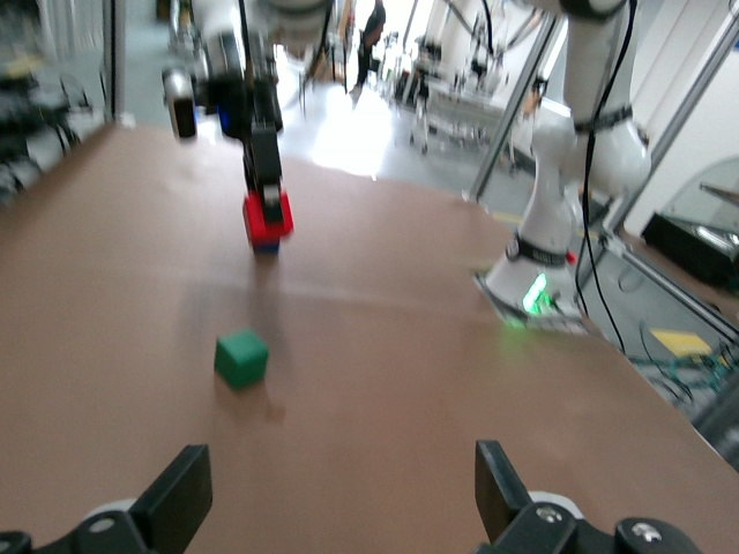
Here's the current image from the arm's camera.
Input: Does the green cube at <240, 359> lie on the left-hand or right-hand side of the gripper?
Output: left
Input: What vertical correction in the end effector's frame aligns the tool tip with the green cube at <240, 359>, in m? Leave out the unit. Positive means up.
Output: -0.070
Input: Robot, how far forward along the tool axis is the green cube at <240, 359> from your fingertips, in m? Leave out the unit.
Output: 0.394
